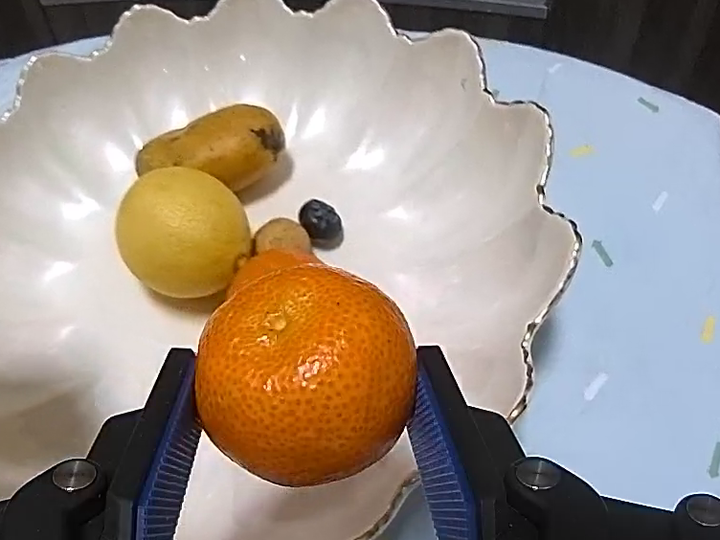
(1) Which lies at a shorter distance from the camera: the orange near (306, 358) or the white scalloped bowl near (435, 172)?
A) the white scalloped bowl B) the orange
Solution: B) the orange
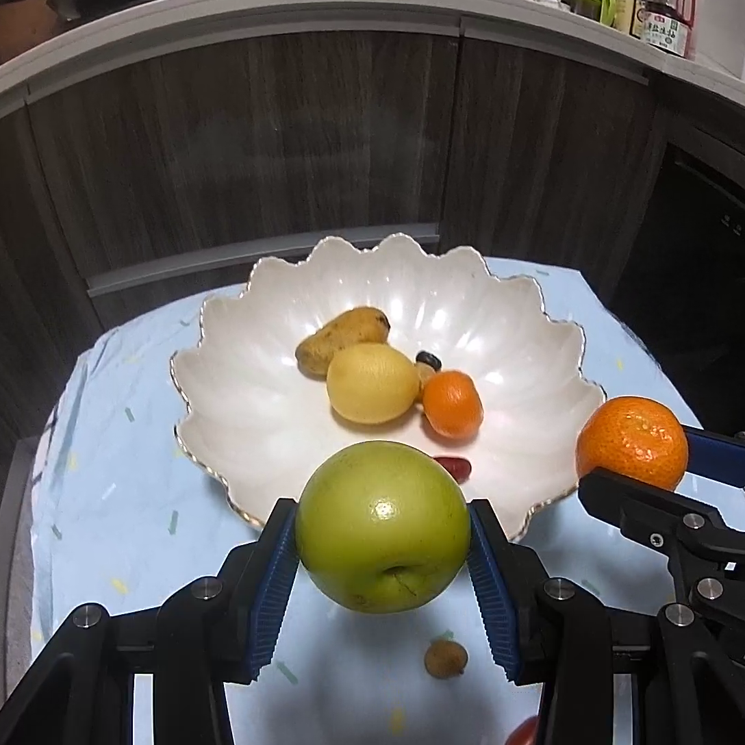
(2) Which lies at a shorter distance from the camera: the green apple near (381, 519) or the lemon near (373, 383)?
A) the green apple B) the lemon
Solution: A) the green apple
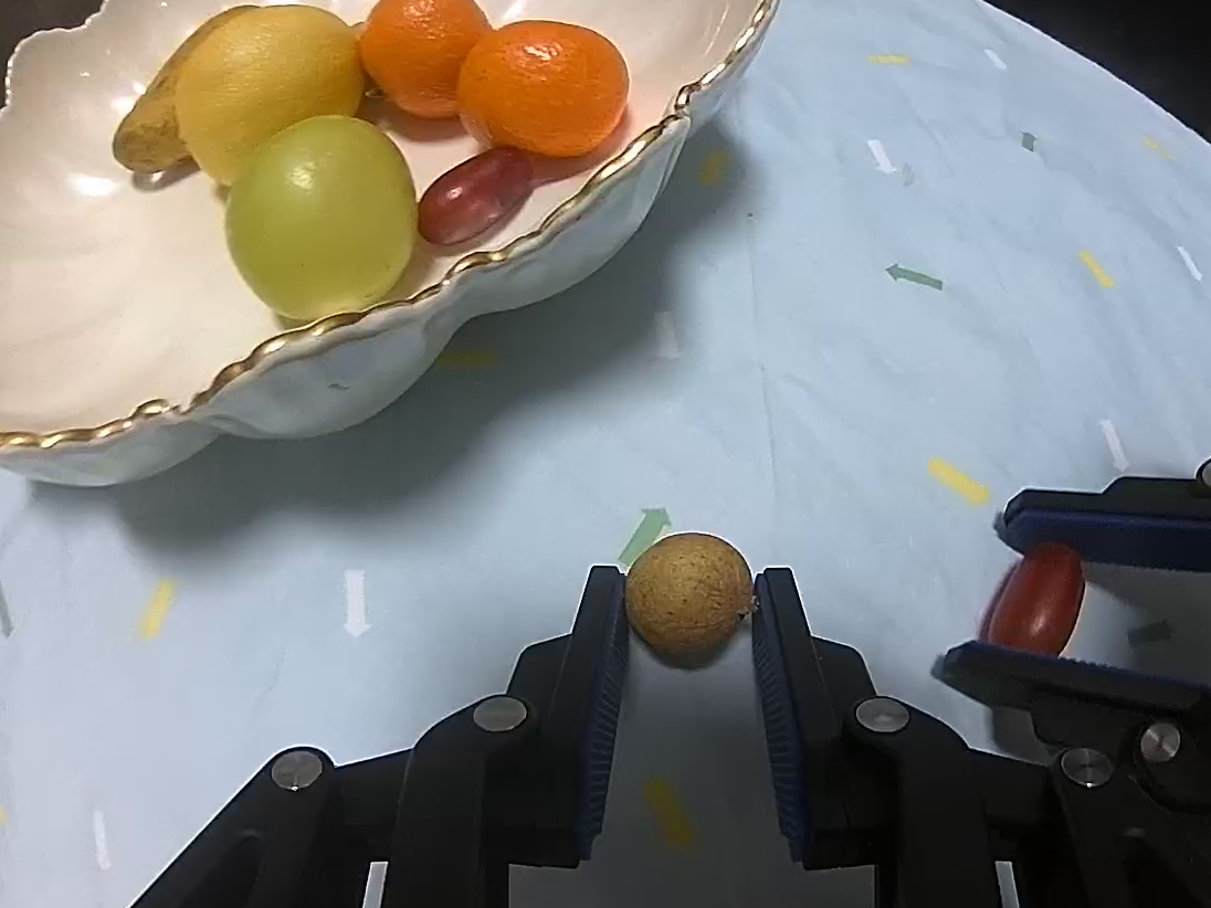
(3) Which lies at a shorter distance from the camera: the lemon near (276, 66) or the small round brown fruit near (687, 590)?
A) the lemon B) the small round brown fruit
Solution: B) the small round brown fruit
